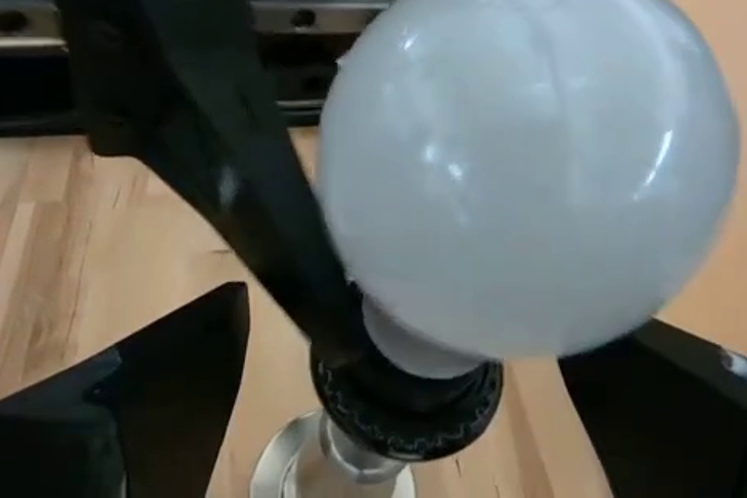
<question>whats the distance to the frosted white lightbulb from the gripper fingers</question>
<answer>approx. 5.6 cm</answer>
